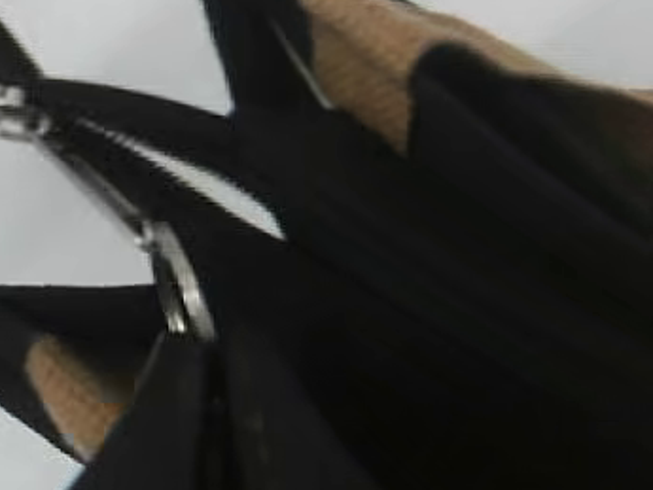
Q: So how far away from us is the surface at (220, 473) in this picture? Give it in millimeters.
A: 112 mm.
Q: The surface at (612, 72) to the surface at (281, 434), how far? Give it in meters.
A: 0.265 m.
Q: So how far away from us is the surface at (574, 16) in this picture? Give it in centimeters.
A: 33.6 cm.
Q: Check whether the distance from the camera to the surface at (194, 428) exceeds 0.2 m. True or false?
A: False.
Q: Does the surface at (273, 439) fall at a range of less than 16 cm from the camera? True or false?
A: True.
